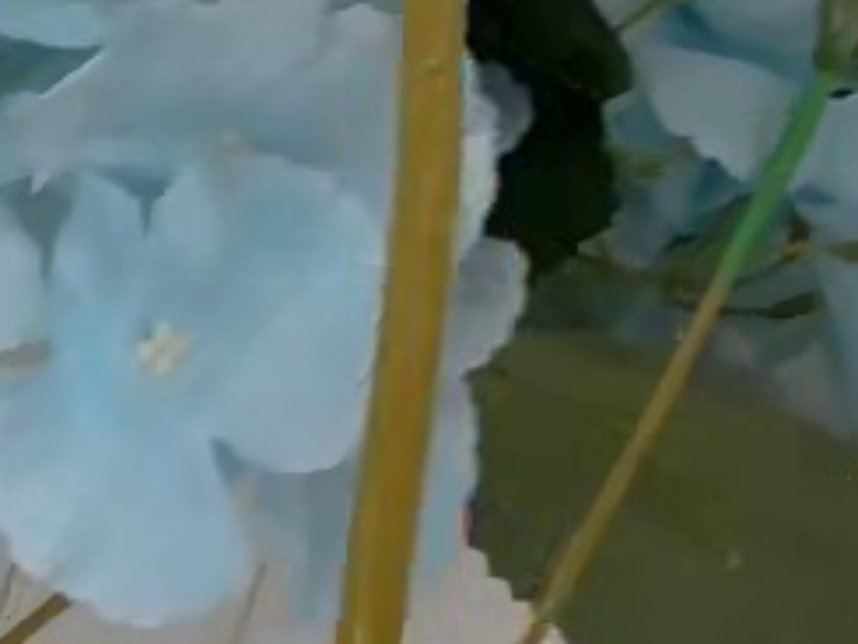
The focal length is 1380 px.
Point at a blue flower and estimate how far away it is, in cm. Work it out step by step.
Pixel: (246, 306)
Edge pixels: (98, 611), (273, 161)
Span in the image = sqrt((273 - 98)**2 + (611 - 161)**2) = 483 px
True span ~ 5.2 cm
Depth = focal length * true span / span in the image = 1380 * 5.2 / 483 = 14.9 cm
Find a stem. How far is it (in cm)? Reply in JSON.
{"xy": [807, 113], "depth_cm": 19.7}
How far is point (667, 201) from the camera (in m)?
0.215
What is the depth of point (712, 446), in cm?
24.6
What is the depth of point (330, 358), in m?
0.148
